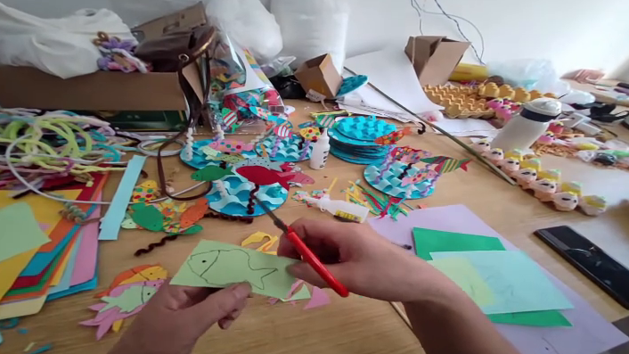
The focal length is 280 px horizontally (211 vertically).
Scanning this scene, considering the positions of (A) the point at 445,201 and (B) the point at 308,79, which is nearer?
(A) the point at 445,201

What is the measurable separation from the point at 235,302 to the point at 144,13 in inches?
46.02

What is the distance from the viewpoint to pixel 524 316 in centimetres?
34.1

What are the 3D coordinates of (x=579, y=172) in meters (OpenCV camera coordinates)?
(0.693, -0.016, 0.730)

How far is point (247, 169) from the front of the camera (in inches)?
15.86

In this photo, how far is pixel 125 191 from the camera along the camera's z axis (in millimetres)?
454

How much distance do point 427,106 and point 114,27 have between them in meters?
0.827

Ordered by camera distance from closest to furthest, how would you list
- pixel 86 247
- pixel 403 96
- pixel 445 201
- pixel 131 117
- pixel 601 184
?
pixel 86 247 < pixel 445 201 < pixel 131 117 < pixel 601 184 < pixel 403 96

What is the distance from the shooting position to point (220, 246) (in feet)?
0.658

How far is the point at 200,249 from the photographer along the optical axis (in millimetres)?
197

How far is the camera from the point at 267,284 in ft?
0.694

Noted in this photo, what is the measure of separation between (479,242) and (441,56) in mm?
979

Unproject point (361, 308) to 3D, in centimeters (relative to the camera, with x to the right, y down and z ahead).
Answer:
(5.7, 21.2, 33.2)

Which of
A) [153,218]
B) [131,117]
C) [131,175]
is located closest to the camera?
[153,218]

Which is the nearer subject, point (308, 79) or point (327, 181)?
point (327, 181)

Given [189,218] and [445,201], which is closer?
[189,218]

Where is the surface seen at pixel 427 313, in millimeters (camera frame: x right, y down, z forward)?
(82, 131, 199)

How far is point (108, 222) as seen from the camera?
15.76 inches

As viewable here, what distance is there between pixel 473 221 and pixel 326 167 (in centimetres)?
30.3

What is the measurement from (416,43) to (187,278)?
3.886 ft

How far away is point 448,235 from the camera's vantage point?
450 millimetres

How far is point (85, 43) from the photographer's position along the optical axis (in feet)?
1.486

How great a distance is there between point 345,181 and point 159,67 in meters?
0.443
